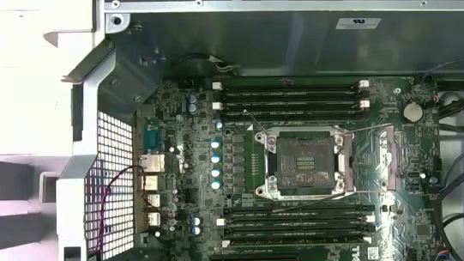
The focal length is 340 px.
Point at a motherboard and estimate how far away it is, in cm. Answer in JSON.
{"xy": [269, 169], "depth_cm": 35.0}
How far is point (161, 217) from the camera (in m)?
0.343
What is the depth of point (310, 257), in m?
0.350
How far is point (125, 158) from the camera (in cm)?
29.8
